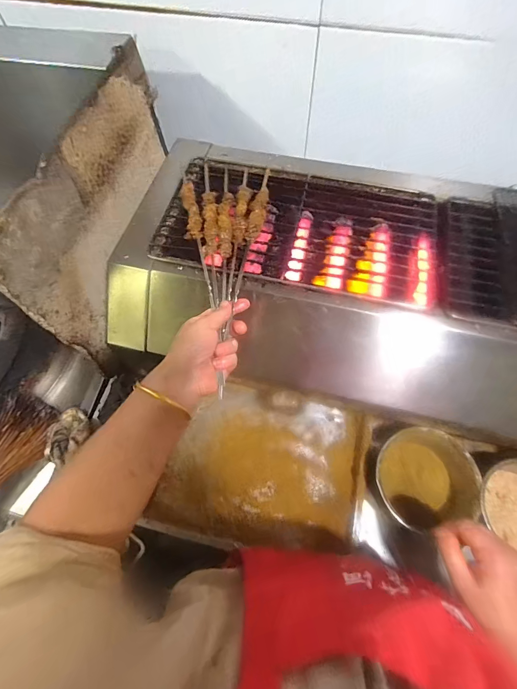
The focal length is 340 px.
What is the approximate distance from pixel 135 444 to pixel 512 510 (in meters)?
0.594

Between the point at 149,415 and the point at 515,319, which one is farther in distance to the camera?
the point at 515,319

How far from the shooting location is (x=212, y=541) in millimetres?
517

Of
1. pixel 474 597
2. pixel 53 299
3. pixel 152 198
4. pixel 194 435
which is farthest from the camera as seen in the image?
pixel 194 435

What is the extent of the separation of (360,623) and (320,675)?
0.058 metres

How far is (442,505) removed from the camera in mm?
547

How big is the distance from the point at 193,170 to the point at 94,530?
21.15 inches

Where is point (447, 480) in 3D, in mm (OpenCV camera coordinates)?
(313, 226, 566)

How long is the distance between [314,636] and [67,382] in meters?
0.677

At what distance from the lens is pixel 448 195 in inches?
21.06

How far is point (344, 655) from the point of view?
24.1cm

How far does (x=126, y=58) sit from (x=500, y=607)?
0.885 metres

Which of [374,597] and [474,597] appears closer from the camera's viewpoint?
[374,597]

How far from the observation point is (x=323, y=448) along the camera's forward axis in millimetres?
616

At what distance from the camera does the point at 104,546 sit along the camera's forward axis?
28.3cm

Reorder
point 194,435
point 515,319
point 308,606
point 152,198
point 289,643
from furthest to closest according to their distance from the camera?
point 194,435 > point 152,198 > point 515,319 > point 308,606 > point 289,643

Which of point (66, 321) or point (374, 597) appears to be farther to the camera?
point (66, 321)

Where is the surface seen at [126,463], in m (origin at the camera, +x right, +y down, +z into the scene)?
(-0.122, 0.110, 0.317)

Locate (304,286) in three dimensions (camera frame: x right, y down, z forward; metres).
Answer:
(0.064, -0.081, 0.476)

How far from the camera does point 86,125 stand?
486 millimetres

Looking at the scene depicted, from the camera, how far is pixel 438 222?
0.509 m

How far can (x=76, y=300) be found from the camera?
0.530 metres

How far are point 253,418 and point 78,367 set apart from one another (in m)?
0.407
